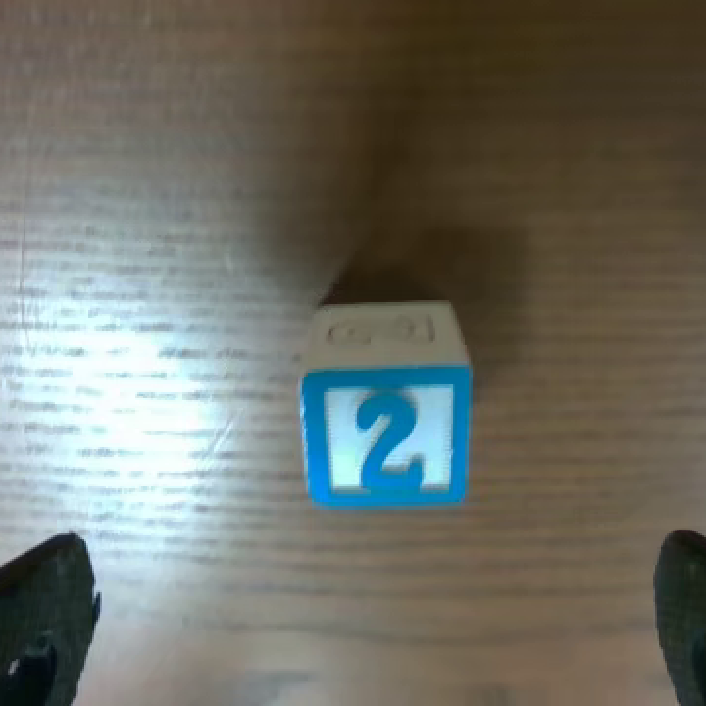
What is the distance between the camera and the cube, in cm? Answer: Roughly 11.0 centimeters.
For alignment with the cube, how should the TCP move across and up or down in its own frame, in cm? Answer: Right by 0.4 centimeters / up by 2.0 centimeters.
